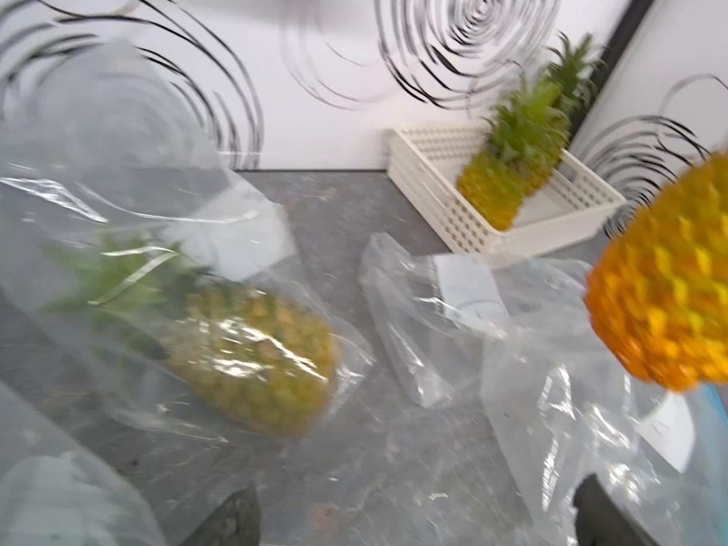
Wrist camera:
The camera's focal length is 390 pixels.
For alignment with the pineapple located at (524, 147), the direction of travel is right.
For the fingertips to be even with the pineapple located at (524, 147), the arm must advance 42.7 centimeters.
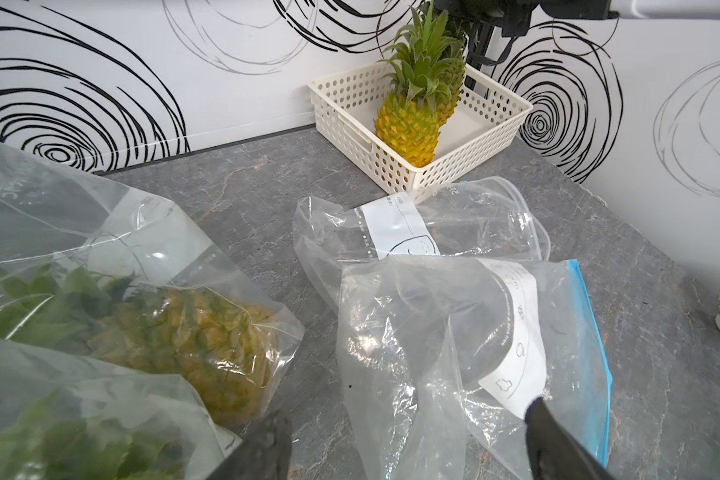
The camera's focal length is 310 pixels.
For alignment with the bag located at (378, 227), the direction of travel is left.
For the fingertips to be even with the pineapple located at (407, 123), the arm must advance 39.2 centimeters.
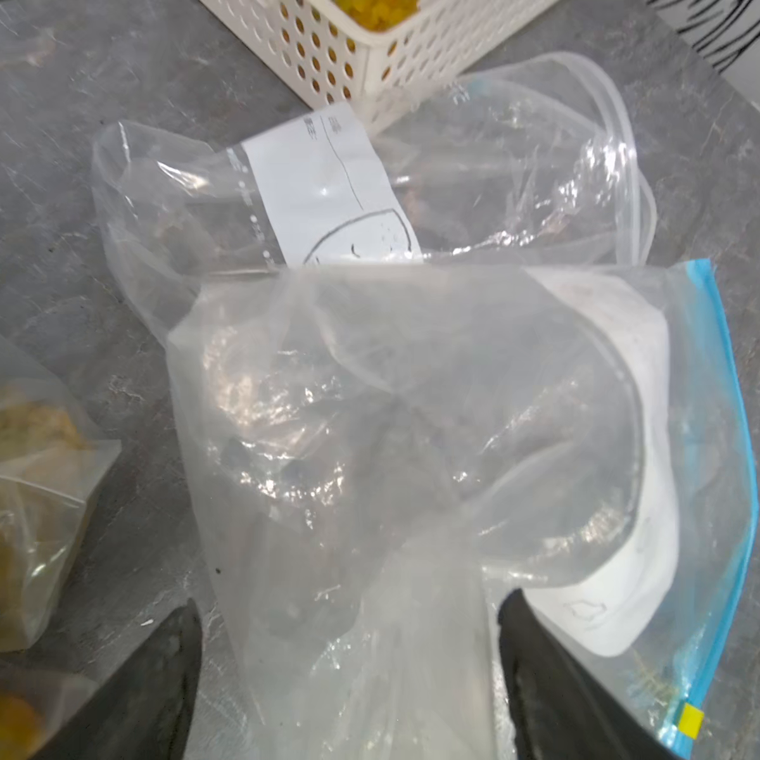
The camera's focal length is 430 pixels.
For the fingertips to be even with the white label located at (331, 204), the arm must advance 18.9 centimeters.
